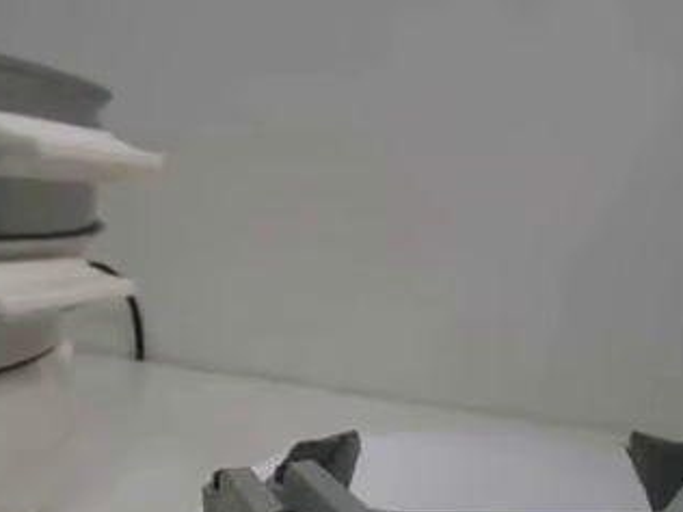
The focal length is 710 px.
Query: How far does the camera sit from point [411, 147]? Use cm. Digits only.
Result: 63.2
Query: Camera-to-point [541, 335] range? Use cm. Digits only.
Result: 62.5
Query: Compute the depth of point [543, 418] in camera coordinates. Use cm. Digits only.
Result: 63.2
